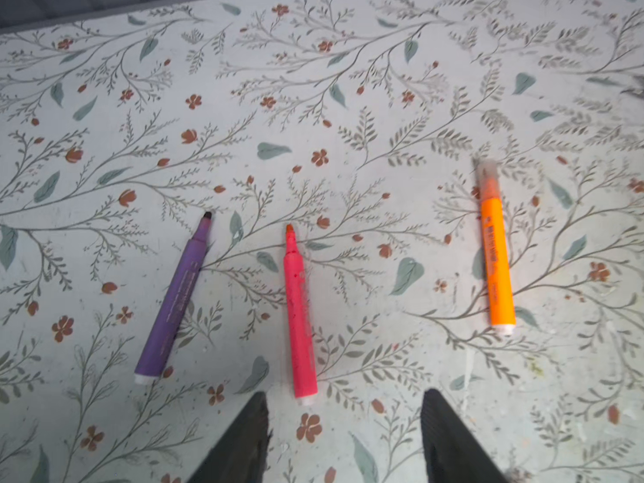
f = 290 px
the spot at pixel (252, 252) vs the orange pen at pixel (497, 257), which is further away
spot at pixel (252, 252)
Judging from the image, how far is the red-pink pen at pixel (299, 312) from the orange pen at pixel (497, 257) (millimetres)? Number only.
152
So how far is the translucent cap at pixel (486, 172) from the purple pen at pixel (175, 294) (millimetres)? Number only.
262
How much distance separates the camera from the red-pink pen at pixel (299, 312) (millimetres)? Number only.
211
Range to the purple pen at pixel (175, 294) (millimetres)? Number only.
225
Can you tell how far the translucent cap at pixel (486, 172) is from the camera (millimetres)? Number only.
236
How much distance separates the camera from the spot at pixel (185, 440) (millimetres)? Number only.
204
